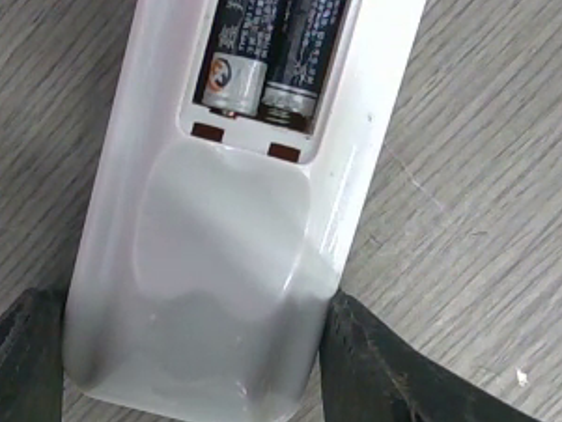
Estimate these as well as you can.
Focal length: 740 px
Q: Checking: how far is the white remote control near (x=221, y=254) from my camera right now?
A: By my estimate, the white remote control near (x=221, y=254) is 13.2 cm from the camera.
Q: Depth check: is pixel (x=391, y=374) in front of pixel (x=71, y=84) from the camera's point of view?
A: yes
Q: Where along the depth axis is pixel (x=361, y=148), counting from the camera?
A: The estimated depth of pixel (x=361, y=148) from the camera is 13.2 cm.
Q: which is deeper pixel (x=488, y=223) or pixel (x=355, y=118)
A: Out of pixel (x=488, y=223) and pixel (x=355, y=118), the one further from the camera is pixel (x=488, y=223).
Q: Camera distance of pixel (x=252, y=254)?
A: Seen from the camera, pixel (x=252, y=254) lies at a depth of 13.2 cm.
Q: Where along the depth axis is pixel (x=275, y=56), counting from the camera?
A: The distance from the camera to pixel (x=275, y=56) is 12.8 cm.
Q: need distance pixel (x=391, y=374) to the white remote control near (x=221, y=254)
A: Straight-line distance, pixel (x=391, y=374) to the white remote control near (x=221, y=254): 4.3 cm.
